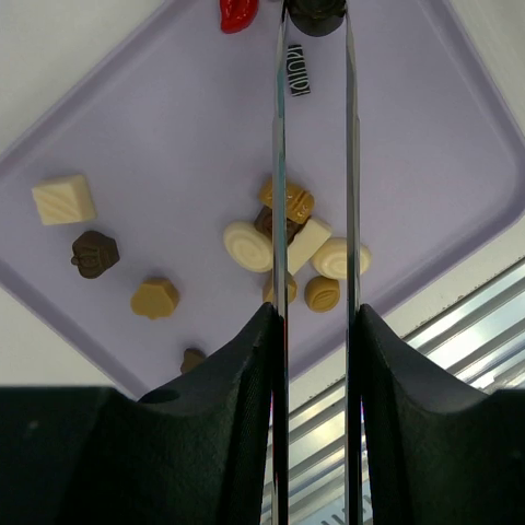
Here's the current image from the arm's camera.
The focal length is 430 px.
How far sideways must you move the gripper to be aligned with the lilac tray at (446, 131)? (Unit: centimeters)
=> 8 centimeters to the right
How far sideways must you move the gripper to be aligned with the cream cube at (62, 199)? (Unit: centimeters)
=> 15 centimeters to the left
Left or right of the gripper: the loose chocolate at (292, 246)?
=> Left
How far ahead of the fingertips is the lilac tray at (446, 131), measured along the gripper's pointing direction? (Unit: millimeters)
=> 147 millimeters
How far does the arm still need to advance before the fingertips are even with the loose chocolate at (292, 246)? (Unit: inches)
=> 4 inches
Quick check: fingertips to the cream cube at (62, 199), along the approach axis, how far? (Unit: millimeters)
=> 103 millimeters
